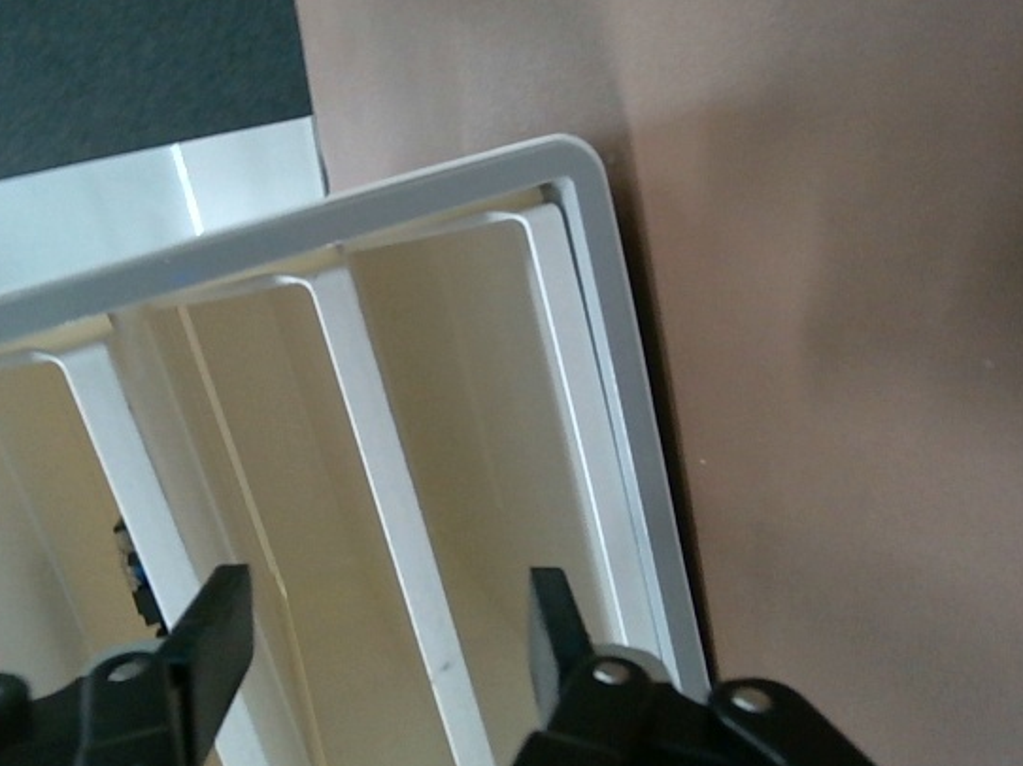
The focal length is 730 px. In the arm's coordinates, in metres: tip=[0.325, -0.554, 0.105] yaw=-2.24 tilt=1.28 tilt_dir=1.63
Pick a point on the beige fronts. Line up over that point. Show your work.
Beige fronts: at (465, 455)
Where the gripper would land: (779, 465)
Error right in the image ≈ -0.068 m
Error up in the image ≈ -0.046 m
Image right, in the arm's axes = (cos(yaw), sin(yaw)) = (cos(-2.24), sin(-2.24)) = (-0.620, -0.784)
Image up, in the arm's axes = (-sin(yaw), cos(yaw)) = (0.784, -0.620)
Move = error right × image right + error up × image up = -0.068 × (-0.620, -0.784) + (-0.046) × (0.784, -0.620) = (0.006, 0.082) m
Target = tip + move = (0.325, -0.554) + (0.006, 0.082) = (0.331, -0.472) m
Length of the move = √(0.006² + 0.082²) = 0.082 m
Lined up before the move (within 0.02 m)? 0.082 ≥ 0.02, so no
